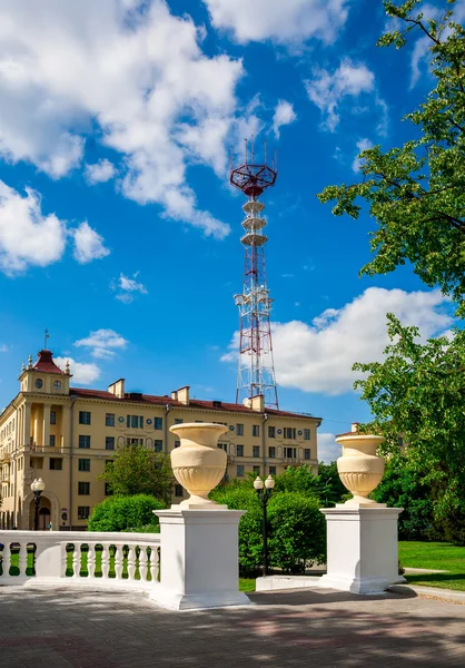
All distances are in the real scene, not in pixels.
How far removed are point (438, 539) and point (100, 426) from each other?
124 ft

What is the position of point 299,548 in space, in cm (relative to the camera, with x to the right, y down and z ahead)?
(243, 774, 2458)

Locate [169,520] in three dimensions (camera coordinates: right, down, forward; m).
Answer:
(-0.99, 2.92, 10.67)

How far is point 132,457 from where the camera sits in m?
66.9

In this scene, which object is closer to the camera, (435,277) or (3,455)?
(435,277)

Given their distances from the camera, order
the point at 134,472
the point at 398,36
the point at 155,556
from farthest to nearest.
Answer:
the point at 134,472
the point at 398,36
the point at 155,556

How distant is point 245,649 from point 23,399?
64017 mm

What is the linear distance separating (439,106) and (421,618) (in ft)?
39.9

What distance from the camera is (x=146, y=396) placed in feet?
256

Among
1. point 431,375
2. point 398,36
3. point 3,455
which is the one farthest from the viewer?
point 3,455

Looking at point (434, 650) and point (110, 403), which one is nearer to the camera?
point (434, 650)

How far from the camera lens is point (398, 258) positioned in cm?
1628

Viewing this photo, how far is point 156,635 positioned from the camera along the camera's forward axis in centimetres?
820

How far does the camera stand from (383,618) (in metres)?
9.34

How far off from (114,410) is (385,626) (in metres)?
66.1

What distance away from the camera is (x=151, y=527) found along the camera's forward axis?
34.1 meters

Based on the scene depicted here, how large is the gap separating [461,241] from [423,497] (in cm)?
4060

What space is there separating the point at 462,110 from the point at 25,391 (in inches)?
2317

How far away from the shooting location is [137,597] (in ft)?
36.8

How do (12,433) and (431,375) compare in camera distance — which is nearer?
(431,375)

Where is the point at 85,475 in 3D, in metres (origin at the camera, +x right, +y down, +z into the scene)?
(-15.15, 14.57, 69.88)

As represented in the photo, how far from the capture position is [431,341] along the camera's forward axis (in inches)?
626

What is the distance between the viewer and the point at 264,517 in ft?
77.0
